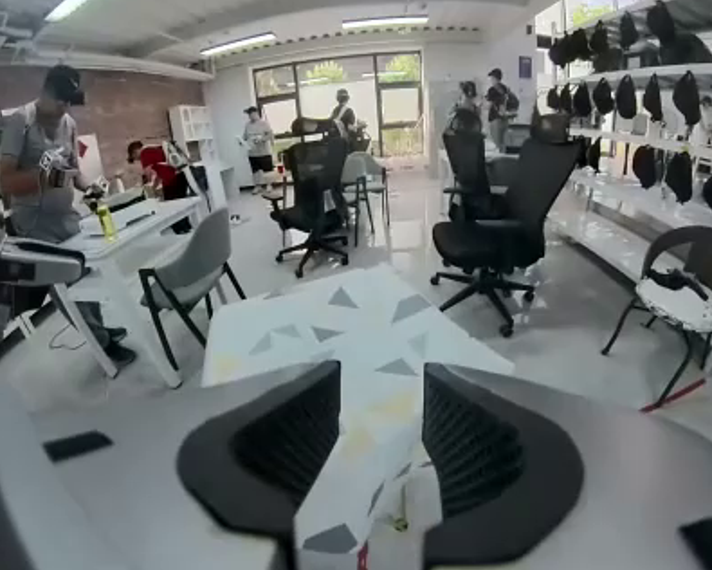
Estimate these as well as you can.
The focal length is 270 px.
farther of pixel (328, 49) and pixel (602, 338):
pixel (328, 49)
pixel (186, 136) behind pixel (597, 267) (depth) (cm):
234
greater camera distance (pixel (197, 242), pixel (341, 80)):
pixel (341, 80)
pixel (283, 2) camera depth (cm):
225
